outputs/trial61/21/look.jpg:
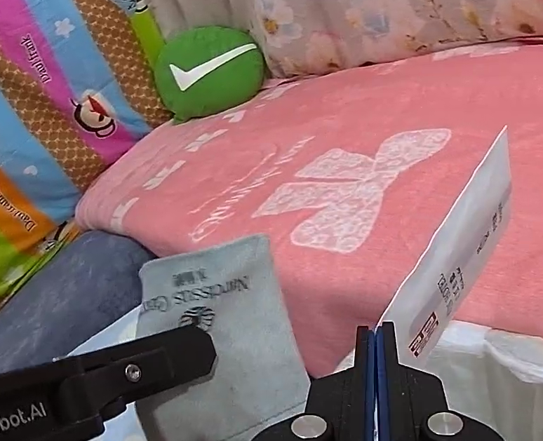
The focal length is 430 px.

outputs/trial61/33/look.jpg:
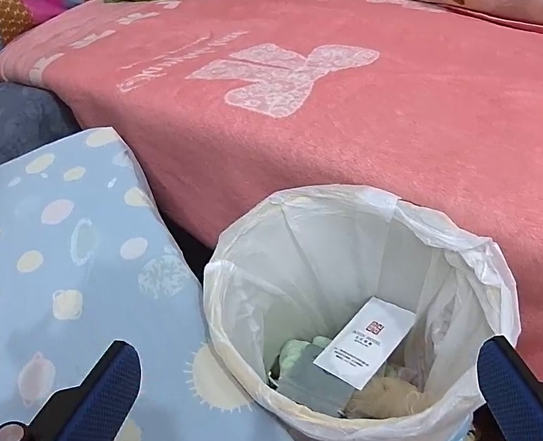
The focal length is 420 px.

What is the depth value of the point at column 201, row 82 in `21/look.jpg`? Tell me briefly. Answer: Estimated at 129.8 centimeters.
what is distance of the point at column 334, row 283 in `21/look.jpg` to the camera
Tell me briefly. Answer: Maybe 45.3 centimeters.
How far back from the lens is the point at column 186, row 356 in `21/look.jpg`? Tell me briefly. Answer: It's about 14.2 centimeters away.
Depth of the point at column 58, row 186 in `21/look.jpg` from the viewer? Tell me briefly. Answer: It's 115.7 centimeters away.
